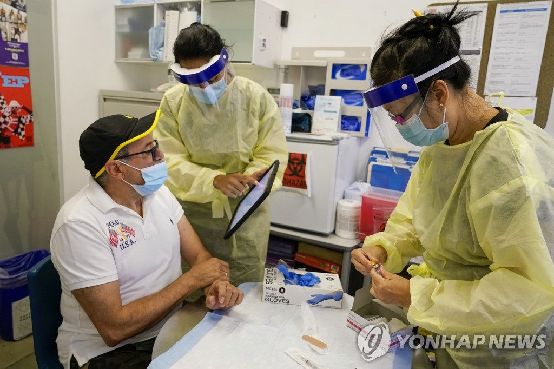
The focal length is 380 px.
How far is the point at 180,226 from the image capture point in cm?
155

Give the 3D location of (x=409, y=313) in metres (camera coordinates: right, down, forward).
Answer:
(0.33, 0.32, 0.95)

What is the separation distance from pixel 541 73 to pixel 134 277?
2387 mm

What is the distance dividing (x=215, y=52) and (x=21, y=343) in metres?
2.20

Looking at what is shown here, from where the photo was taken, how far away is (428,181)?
112 centimetres

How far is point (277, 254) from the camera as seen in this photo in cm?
262

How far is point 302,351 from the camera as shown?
105cm

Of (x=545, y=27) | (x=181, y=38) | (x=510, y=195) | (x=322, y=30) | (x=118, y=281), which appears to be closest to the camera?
(x=510, y=195)

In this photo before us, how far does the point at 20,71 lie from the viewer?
97.2 inches

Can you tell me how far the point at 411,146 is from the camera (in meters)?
1.34

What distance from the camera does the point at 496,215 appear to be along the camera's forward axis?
0.85 m

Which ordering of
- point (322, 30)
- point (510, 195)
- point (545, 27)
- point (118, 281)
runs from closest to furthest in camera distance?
1. point (510, 195)
2. point (118, 281)
3. point (545, 27)
4. point (322, 30)

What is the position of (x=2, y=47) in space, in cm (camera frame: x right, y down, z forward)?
(-168, -84, 235)

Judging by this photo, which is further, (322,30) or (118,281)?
(322,30)

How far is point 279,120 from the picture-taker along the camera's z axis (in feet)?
5.92

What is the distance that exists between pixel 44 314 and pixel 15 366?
1.30 meters

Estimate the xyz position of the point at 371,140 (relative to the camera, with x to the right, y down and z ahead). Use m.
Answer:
(0.67, -0.31, 2.71)

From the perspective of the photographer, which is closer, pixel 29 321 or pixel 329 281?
pixel 329 281

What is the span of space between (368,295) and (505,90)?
1.75 metres

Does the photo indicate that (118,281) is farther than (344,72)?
No

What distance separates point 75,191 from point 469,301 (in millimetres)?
2943

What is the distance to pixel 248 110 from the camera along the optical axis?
5.69ft

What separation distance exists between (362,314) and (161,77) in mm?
2825
